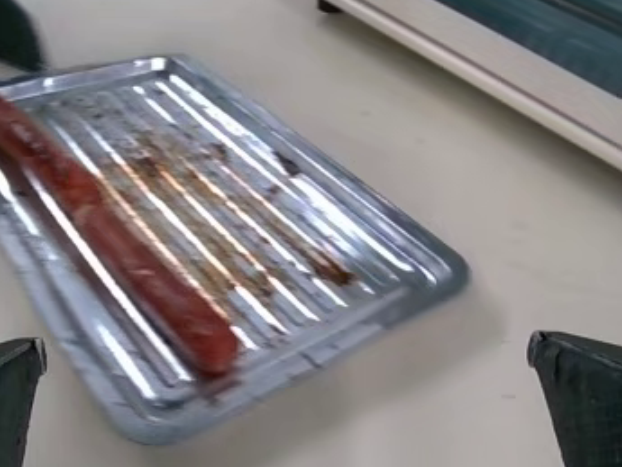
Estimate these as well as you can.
- Not the pixel distance, the real one: how far is point (x=568, y=417) from point (x=11, y=431)?
a) 4.5 cm
b) 2.8 cm
c) 11.8 cm
d) 7.3 cm
- d
- distance from camera to point (x=11, y=431)?
a) 8.6 cm
b) 2.2 cm
c) 5.5 cm
d) 3.5 cm
- a
- Are the camera and point (x=105, y=184) separated by more than 50 cm?
a) Yes
b) No
- b
- From this vantage point, how far off is point (x=318, y=298)?
a) 27.9 cm
b) 58.4 cm
- a
- Which one is more distant from the lens: point (x=568, y=417) or point (x=406, y=217)?
a) point (x=568, y=417)
b) point (x=406, y=217)
- b
- Does the camera see point (x=22, y=428) from a shorter distance than point (x=476, y=224)?
a) Yes
b) No
- a
- So how far is point (x=476, y=224) from point (x=22, y=428)?
a) 27.0 cm
b) 116.6 cm
c) 56.1 cm
d) 13.0 cm
- a
